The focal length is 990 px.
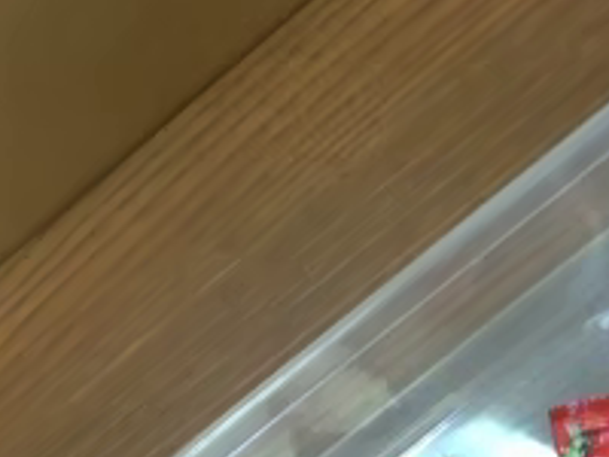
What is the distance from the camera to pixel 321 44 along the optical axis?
0.459 meters

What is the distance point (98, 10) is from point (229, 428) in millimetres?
195

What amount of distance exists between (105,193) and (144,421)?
4.54 inches

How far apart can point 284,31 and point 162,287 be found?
0.132m

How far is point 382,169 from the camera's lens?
1.392 ft

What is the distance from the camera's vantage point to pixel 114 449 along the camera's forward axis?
41.0 centimetres

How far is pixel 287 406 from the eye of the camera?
290 mm

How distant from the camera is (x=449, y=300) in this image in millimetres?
308

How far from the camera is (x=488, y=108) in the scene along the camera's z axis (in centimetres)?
42.0

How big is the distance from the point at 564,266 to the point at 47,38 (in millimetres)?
216

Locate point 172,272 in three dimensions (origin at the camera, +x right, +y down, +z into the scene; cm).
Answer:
(-5.9, 2.0, 43.6)

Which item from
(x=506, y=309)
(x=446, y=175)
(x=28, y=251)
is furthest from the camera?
(x=28, y=251)

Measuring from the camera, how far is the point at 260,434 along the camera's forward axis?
29.3 cm

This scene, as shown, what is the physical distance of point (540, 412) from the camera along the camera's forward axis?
14.11 inches

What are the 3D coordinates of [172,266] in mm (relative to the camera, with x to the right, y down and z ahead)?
(-60, 17, 438)

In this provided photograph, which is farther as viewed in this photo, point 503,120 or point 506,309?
point 503,120

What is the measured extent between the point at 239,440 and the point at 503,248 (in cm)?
9.6

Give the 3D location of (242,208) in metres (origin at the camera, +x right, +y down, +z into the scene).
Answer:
(-0.028, -0.008, 0.438)

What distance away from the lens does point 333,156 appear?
0.434 metres

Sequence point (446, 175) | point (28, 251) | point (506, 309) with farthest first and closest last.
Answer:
point (28, 251) → point (446, 175) → point (506, 309)

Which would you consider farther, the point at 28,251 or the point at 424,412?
the point at 28,251

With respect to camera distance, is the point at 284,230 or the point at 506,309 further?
the point at 284,230
